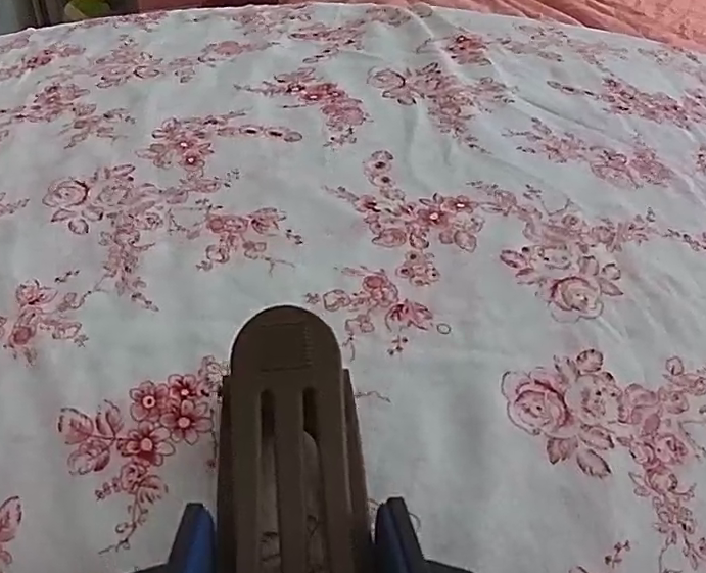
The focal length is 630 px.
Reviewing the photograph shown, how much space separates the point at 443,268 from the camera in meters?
0.190

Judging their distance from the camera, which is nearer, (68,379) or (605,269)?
(68,379)

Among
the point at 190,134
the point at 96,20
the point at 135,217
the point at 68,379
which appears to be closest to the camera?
the point at 68,379

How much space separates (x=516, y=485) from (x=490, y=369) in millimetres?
35

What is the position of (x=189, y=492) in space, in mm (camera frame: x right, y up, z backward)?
(-36, -46, -132)

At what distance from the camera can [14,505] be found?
0.412ft

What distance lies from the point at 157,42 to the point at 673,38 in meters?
1.349

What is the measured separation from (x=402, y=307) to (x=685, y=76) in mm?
294

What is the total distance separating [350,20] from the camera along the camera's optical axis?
34.8 cm

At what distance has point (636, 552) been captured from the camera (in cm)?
12.6

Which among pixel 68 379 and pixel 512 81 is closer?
pixel 68 379

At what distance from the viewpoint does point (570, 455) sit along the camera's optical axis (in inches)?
5.68

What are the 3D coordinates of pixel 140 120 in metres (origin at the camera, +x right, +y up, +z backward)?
(-0.088, 0.073, -0.250)

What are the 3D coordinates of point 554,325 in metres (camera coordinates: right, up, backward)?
(0.058, -0.010, -0.176)

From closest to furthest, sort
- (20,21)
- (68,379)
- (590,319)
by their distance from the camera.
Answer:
(68,379)
(590,319)
(20,21)

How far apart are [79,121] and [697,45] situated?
1.464 metres

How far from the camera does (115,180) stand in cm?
21.8

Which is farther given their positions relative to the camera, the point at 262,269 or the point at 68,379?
the point at 262,269

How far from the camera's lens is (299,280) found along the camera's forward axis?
7.21 inches

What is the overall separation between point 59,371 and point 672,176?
24.8 cm

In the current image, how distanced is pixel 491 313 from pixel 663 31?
1.452 metres

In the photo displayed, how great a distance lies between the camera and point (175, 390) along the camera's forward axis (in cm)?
15.3

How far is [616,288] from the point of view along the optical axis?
0.190 metres
